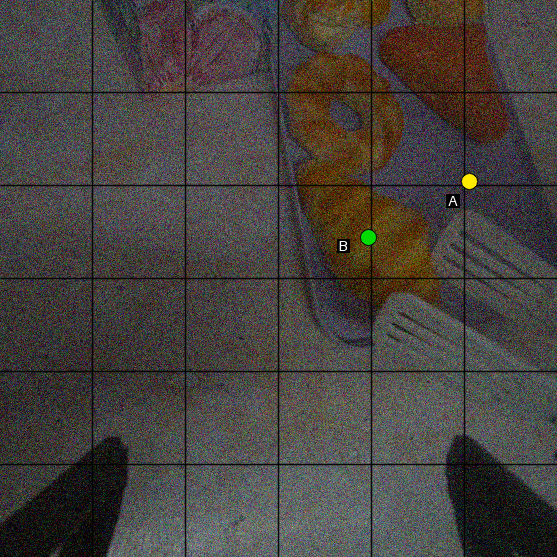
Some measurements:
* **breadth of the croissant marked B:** 2.7 in.
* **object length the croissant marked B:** 4.4 in.
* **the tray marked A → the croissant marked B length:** 6.6 in.
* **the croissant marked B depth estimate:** 8.9 in.
